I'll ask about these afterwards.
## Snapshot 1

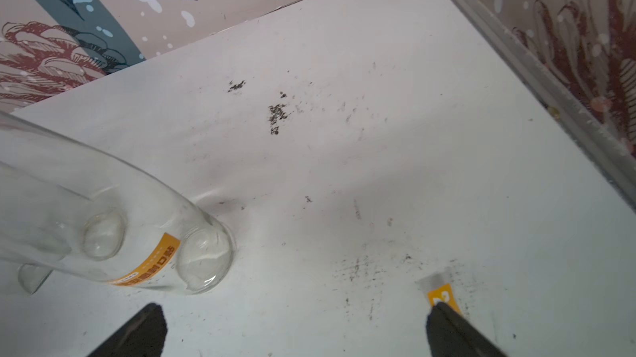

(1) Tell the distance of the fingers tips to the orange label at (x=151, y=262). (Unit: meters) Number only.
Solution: 0.135
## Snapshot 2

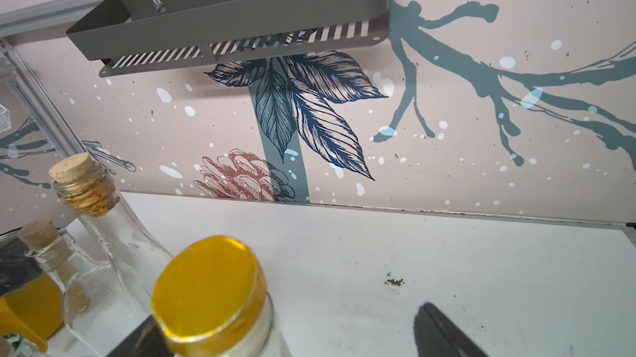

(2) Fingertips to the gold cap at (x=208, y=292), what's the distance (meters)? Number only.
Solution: 0.039
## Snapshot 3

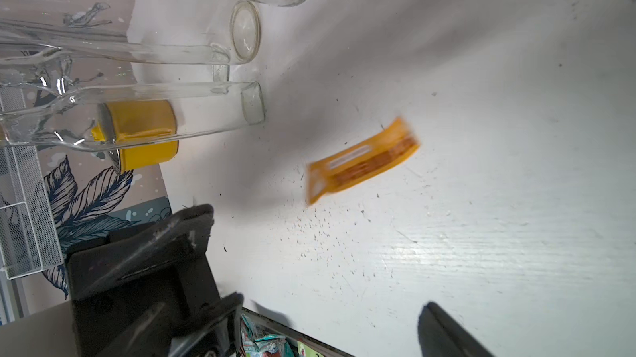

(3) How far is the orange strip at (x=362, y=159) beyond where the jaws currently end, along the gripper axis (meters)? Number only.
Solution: 0.167
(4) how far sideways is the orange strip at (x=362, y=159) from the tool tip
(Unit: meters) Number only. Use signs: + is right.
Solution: 0.061
